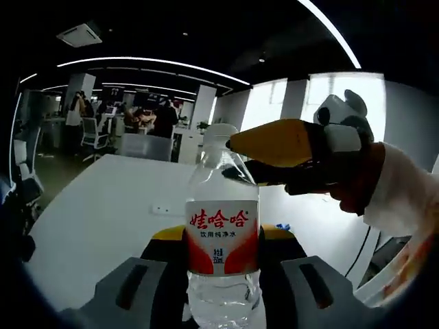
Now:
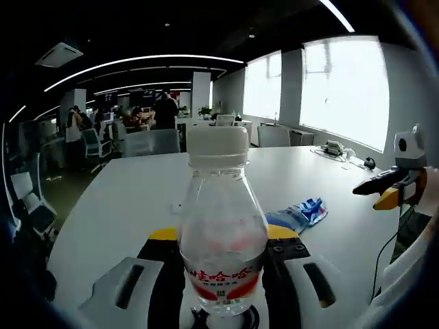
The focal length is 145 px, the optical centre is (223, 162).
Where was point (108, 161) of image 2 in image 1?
[102, 154]
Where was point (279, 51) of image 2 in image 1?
[285, 79]
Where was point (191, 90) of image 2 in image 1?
[194, 101]
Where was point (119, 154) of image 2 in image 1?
[113, 150]
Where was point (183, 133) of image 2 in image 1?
[178, 143]
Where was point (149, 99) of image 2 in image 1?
[153, 103]
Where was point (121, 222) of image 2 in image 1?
[105, 211]
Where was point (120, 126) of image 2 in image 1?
[119, 122]
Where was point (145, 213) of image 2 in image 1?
[128, 208]
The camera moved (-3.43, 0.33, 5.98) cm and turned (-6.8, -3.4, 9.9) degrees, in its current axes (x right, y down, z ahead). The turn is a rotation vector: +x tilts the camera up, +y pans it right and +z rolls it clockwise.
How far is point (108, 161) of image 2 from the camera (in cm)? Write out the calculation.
Same point in image 1: (102, 154)
Lens distortion: too large to triangulate
Estimated depth: about 220.9 cm
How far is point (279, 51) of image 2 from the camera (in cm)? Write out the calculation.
Same point in image 1: (285, 79)
Lens distortion: too large to triangulate
Estimated depth: about 255.3 cm
